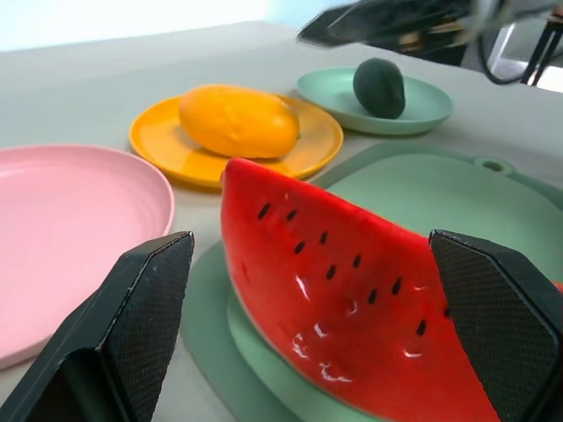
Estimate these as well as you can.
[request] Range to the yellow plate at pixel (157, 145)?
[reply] 31.0cm.
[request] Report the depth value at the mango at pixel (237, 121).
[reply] 28.7cm.
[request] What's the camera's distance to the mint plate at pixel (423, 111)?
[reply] 42.0cm.
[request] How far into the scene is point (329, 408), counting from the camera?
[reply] 14.0cm.
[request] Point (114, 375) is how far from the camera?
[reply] 5.9cm.
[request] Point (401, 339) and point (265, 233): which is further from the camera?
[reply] Point (265, 233).
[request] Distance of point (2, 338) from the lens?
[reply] 16.3cm.
